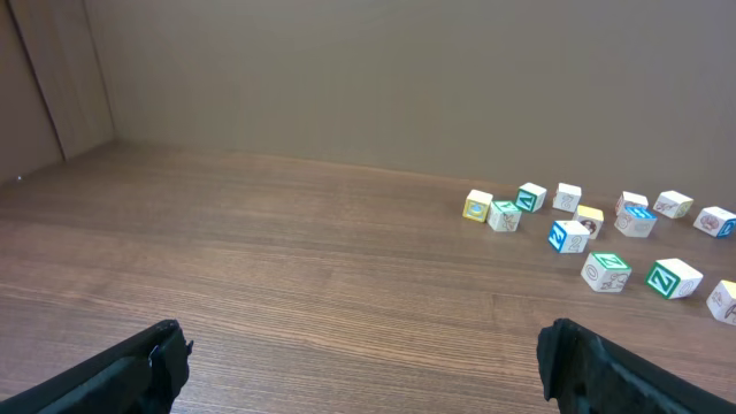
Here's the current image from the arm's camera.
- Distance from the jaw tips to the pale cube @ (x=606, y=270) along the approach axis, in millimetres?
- 246 mm
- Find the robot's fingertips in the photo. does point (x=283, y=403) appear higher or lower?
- lower
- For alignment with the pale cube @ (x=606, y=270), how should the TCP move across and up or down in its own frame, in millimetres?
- right 247 mm, then down 155 mm
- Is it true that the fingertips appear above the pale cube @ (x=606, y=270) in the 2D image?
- no
